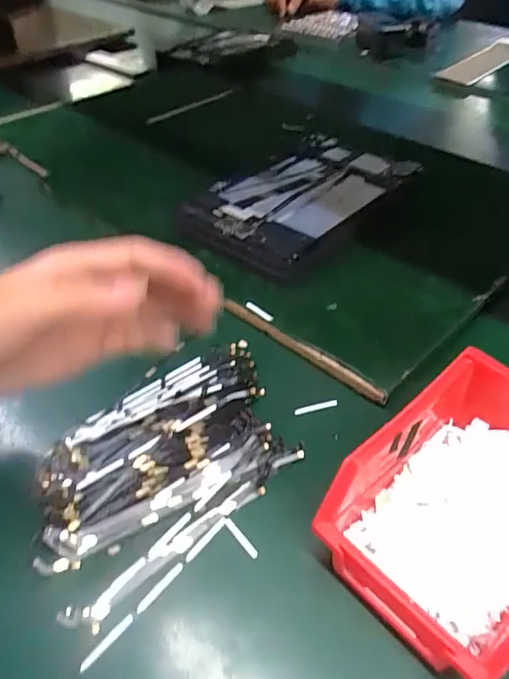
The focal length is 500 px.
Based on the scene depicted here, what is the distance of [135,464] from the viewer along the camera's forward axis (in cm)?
33.3

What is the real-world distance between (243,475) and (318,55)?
3.141 feet

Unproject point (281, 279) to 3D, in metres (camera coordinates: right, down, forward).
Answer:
(0.024, -0.052, 0.444)

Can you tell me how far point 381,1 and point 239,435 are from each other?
1.175 m

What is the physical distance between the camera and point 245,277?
454mm

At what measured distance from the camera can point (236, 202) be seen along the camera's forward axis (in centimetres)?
51.0

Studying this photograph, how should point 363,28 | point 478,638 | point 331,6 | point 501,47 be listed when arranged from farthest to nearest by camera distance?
point 331,6
point 363,28
point 501,47
point 478,638

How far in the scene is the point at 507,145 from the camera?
77.6cm

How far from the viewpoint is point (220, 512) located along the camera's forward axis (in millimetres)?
312

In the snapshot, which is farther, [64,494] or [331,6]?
[331,6]

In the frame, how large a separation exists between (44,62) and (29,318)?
37.35 inches

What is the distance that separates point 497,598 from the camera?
244 mm

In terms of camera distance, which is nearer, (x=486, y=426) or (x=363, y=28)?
(x=486, y=426)

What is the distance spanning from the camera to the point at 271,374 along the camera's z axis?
390mm

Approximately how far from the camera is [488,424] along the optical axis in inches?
12.14

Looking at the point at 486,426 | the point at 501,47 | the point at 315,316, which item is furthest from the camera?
the point at 501,47

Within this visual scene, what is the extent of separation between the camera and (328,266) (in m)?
0.458

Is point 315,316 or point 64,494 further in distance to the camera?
point 315,316

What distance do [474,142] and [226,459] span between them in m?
0.724

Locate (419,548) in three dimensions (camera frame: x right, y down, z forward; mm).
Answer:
(89, 113, 267)

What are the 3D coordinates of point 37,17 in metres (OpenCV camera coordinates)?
(-0.517, -0.768, 1.246)

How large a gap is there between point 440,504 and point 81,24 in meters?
1.323

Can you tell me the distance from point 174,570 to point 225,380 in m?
0.139
